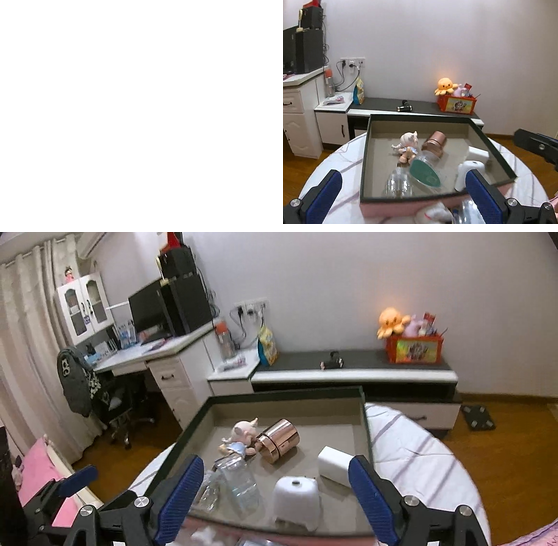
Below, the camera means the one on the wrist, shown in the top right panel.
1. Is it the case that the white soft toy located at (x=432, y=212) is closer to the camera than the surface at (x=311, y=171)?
Yep
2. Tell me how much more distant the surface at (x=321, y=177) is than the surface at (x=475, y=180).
128 millimetres
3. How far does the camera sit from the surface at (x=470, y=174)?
101 millimetres
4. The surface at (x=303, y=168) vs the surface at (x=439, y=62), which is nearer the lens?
The surface at (x=303, y=168)
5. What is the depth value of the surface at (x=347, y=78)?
1297 millimetres
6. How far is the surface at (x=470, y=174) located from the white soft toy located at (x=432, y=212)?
113 millimetres
